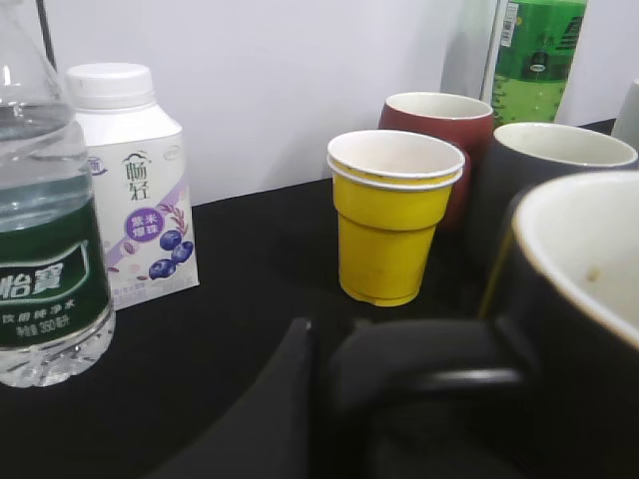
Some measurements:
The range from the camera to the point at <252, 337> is 24.9 centimeters.
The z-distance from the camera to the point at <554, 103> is 42.0 centimeters.
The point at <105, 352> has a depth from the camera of 23.6 centimeters.
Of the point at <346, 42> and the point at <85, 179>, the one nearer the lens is the point at <85, 179>.
